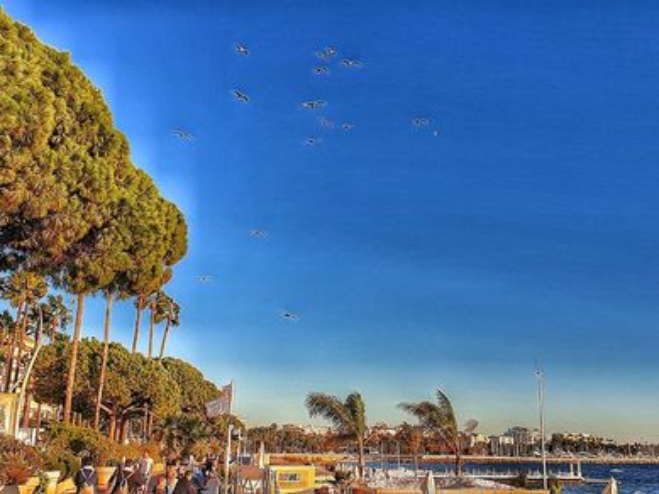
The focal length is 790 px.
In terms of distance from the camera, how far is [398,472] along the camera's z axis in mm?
46993

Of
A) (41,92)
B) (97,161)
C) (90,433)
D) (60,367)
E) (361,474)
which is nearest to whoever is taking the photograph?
(41,92)

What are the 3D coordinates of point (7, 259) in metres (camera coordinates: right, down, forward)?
(-8.74, 0.35, 21.98)

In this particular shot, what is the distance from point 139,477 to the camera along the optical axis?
19348 millimetres

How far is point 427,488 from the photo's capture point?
17596mm

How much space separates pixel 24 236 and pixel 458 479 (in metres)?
25.3

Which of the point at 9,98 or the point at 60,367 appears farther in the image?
the point at 60,367

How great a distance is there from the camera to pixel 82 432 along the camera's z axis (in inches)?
1205

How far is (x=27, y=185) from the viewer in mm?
16363

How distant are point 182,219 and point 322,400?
2470 cm

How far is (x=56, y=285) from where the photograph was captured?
71.2 feet

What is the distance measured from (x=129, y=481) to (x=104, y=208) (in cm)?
661

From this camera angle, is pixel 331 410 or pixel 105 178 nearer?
pixel 105 178

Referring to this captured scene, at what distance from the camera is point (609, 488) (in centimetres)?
1741

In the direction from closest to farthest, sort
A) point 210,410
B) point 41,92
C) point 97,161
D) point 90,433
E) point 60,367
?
point 210,410 → point 41,92 → point 97,161 → point 90,433 → point 60,367

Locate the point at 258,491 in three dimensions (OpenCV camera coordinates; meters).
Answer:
(-2.11, 7.28, 23.72)

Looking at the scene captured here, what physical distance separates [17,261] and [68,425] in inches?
449

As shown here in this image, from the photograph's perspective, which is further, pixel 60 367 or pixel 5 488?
pixel 60 367

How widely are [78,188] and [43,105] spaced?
2777 mm

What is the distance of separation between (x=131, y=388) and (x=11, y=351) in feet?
26.2

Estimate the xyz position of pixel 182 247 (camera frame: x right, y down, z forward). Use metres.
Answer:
(-4.70, 0.03, 25.61)

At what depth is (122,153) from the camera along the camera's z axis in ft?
69.8

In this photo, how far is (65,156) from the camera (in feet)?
57.4
